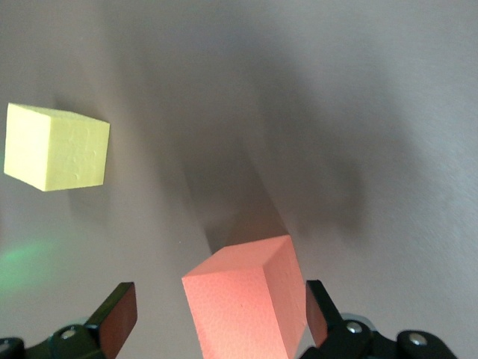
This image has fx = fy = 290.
depth at the orange block located at x=248, y=307 (inches): 6.7
the yellow block located at x=57, y=146 target offset from the jaw tips (inches): left 5.7 / up 3.1 / forward 3.5
the orange block located at x=248, y=307 height off gripper centerline, wrist view (inches): down 0.6
end effector lateral offset to the orange block located at x=248, y=307 (inches): right 0.6
